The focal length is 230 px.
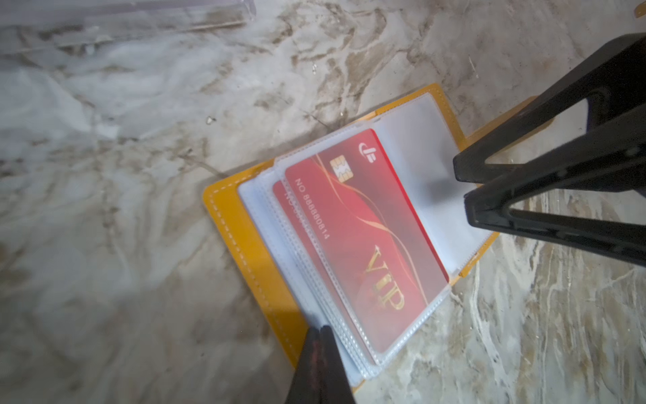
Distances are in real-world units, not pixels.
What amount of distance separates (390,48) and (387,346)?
0.167m

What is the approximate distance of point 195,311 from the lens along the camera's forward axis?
3.45 inches

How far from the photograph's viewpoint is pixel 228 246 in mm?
92

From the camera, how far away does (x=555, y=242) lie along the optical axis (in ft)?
0.309

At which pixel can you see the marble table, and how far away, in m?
[140,175], 0.089 m

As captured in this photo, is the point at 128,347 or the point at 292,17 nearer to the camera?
the point at 128,347

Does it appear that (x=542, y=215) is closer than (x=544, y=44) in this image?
Yes

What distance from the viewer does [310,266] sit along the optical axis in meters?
0.095

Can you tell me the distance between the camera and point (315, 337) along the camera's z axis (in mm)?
87

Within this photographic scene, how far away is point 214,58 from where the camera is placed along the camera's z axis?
10.7 cm

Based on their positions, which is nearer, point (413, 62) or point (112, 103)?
point (112, 103)

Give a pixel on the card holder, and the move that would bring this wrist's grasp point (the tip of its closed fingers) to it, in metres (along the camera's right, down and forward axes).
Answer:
(232,224), offset (-0.034, -0.046, -0.001)

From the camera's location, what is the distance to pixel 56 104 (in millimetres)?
83

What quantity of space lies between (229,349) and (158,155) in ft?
0.256

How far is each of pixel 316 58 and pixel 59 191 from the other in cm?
12.6

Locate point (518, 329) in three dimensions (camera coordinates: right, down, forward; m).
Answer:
(0.134, 0.072, 0.152)

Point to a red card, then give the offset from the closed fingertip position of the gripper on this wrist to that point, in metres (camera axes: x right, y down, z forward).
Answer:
(363, 237), offset (0.021, -0.040, 0.009)

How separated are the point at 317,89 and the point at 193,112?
6.4 centimetres

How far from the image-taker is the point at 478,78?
0.603ft

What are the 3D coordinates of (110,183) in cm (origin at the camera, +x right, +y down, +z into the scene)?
(-7.8, -1.0, 8.5)
